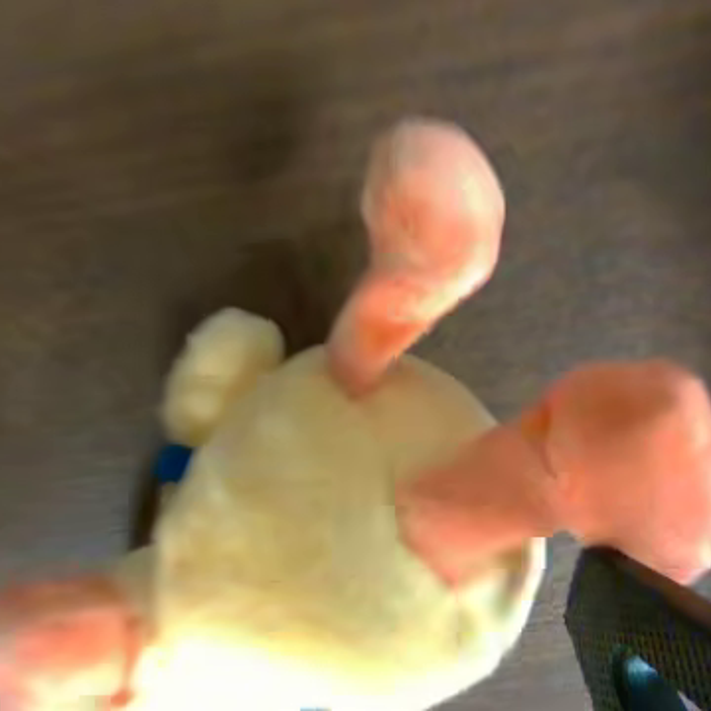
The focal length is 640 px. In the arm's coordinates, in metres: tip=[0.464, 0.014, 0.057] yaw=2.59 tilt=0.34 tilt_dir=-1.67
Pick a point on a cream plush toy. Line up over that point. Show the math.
Cream plush toy: at (328, 591)
Going straight down, the gripper lands at: (276, 553)
Gap right in the picture ≈ 0.009 m
Gap up in the picture ≈ -0.005 m
Picture right, in the arm's axes = (cos(yaw), sin(yaw)) = (cos(2.59), sin(2.59)) = (-0.852, 0.524)
Picture up, in the arm's axes = (-sin(yaw), cos(yaw)) = (-0.524, -0.852)
Move = gap right × picture right + gap up × picture up = 0.009 × (-0.852, 0.524) + (-0.005) × (-0.524, -0.852) = (-0.005, 0.009) m
Goal = tip + move = (0.464, 0.014) + (-0.005, 0.009) = (0.459, 0.023) m
Length of the move = √((-0.005)² + 0.009²) = 0.010 m
Lined up before moving (within 0.02 m)? 0.010 < 0.02, so yes
